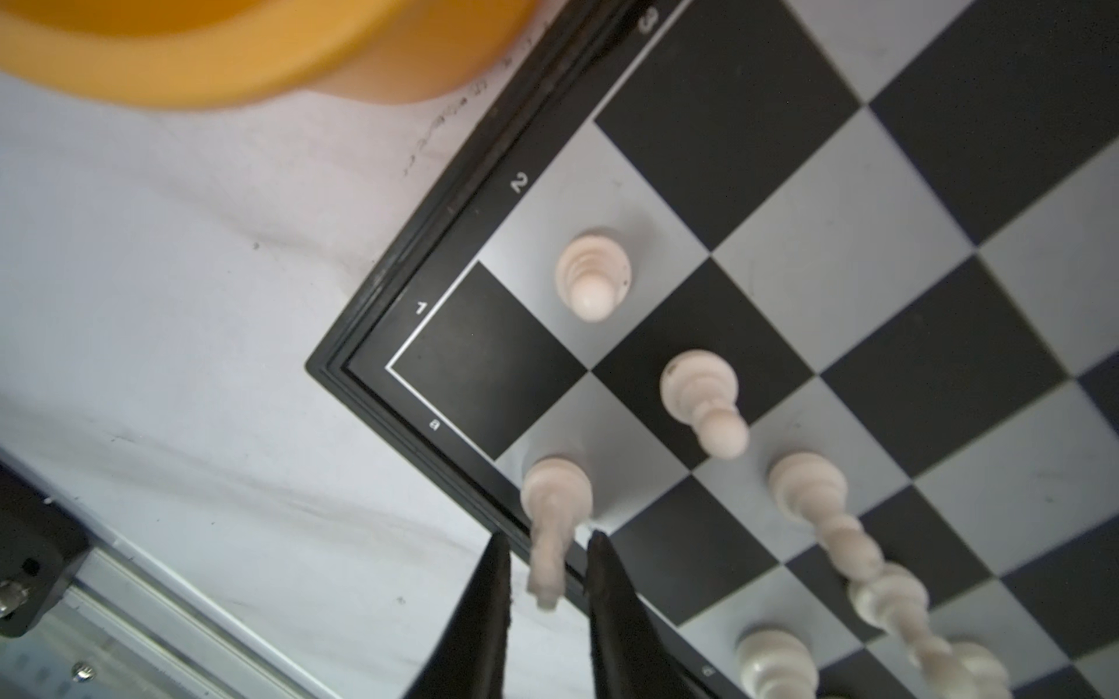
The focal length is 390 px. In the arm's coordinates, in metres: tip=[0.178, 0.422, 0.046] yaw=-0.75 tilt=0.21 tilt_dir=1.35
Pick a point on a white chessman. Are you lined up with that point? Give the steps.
White chessman: at (697, 377)
Spot straight below the gripper: (540, 553)
Gap right in the image: about 0.033 m
Gap up in the image: about 0.043 m
Image right, in the arm's axes = (cos(yaw), sin(yaw)) = (cos(-0.75), sin(-0.75)) = (0.732, -0.682)
Image up, in the arm's axes = (-sin(yaw), cos(yaw)) = (0.682, 0.732)
Move = gap right * image right + gap up * image up = 0.033 * (0.732, -0.682) + 0.043 * (0.682, 0.732) = (0.053, 0.009) m
Target = tip + move = (0.178, 0.422) + (0.053, 0.009) = (0.231, 0.431) m
Length of the move = sqrt(0.053^2 + 0.009^2) = 0.054 m
Lined up (within 0.02 m)? 0.054 >= 0.02, so no
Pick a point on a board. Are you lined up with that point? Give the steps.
Board: at (845, 168)
Spot straight below the gripper: (540, 553)
Gap right in the image: about 0.058 m
Gap up in the image: about 0.081 m
Image right, in the arm's axes = (cos(yaw), sin(yaw)) = (cos(-0.75), sin(-0.75)) = (0.732, -0.682)
Image up, in the arm's axes = (-sin(yaw), cos(yaw)) = (0.682, 0.732)
Move = gap right * image right + gap up * image up = 0.058 * (0.732, -0.682) + 0.081 * (0.682, 0.732) = (0.098, 0.020) m
Target = tip + move = (0.178, 0.422) + (0.098, 0.020) = (0.276, 0.442) m
Length of the move = sqrt(0.098^2 + 0.020^2) = 0.100 m
Lined up (within 0.02 m)? 0.100 >= 0.02, so no
